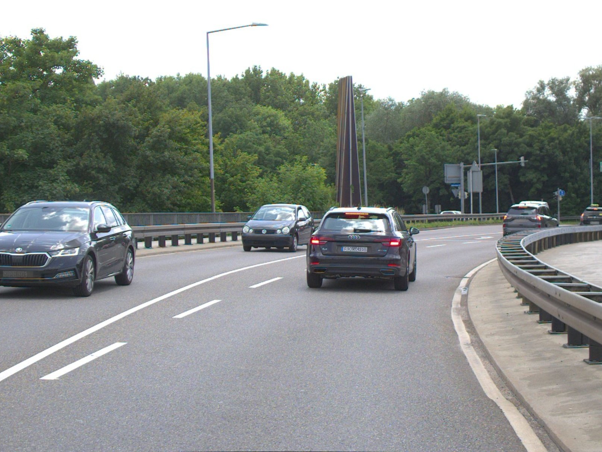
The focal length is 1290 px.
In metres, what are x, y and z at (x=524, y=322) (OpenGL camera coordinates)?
(2.74, -1.18, -15.85)

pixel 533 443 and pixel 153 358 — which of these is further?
pixel 153 358

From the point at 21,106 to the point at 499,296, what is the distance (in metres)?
33.8

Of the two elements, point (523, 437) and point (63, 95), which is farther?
point (63, 95)

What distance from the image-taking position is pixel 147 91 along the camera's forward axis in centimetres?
5609

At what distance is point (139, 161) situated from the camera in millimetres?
54552

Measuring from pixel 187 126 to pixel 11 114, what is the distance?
8.28 meters

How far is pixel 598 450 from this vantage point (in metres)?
7.88

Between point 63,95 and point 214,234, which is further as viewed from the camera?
point 63,95

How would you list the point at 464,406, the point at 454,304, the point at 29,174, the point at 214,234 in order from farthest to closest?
the point at 29,174 → the point at 214,234 → the point at 454,304 → the point at 464,406

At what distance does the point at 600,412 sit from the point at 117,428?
3.36 m

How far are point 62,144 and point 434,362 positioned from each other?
1575 inches

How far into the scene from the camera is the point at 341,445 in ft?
27.1

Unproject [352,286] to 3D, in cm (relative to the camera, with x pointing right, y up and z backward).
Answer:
(86, -99, -2133)

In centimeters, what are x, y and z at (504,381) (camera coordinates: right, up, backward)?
(178, -135, -1133)

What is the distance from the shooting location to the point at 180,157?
52945mm

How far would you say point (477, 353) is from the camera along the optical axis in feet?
44.1

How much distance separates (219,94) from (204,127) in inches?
117

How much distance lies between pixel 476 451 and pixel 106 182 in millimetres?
44747

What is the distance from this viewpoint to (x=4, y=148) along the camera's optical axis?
48.4 metres

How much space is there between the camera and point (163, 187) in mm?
51840

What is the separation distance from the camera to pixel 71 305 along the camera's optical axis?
723 inches

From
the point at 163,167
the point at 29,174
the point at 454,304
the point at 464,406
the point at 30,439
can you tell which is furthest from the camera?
the point at 163,167
